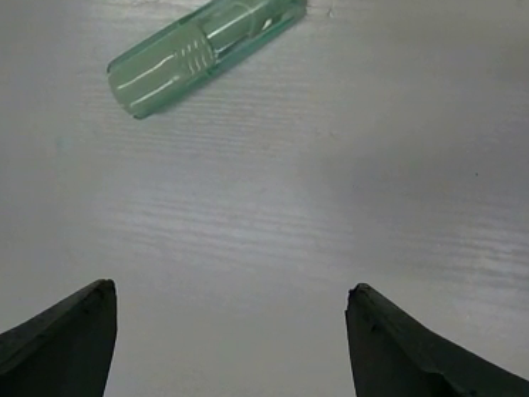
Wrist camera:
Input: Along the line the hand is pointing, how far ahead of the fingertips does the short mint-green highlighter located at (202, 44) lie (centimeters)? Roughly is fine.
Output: Approx. 11 cm.
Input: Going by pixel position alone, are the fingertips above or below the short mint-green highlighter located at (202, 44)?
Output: Below.
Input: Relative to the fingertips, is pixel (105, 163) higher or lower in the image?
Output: Higher.
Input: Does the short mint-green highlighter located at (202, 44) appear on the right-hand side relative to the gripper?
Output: No.
